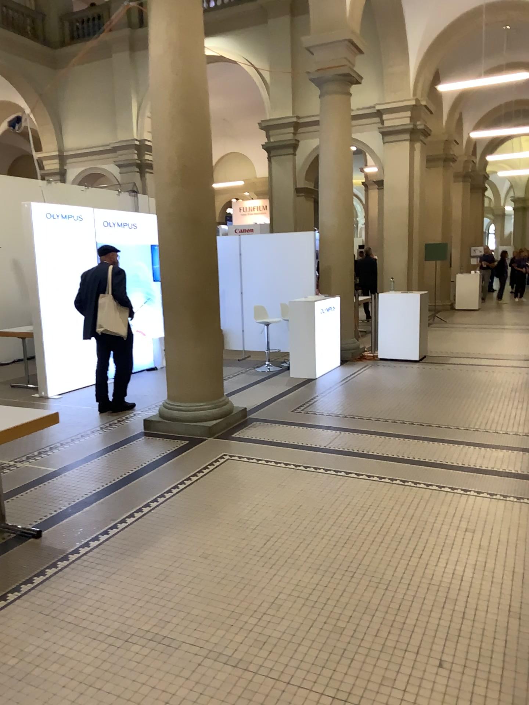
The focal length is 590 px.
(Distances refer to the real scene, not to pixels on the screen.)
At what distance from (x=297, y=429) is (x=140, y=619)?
2631 millimetres

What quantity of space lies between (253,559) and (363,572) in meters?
0.57

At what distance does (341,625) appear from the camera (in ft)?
8.07

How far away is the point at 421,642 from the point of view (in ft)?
7.68

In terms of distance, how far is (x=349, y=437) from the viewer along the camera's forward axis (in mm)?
4770

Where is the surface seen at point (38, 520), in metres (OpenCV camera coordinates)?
(-1.37, 1.03, 3.55)

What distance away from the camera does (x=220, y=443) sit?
4816 mm

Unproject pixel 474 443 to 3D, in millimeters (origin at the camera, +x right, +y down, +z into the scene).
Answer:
(1609, 718, 4523)

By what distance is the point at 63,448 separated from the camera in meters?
4.85

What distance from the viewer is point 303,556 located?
304cm

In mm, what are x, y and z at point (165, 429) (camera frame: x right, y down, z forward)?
(-851, 672, 4969)

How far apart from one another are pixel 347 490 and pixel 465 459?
100cm

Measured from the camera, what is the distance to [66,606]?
2.66 meters

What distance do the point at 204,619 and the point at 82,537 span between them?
3.65ft

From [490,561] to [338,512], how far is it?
93cm

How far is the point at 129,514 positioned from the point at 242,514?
0.70 meters

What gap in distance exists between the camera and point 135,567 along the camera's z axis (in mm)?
2971

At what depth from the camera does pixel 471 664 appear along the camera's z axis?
2.21 m
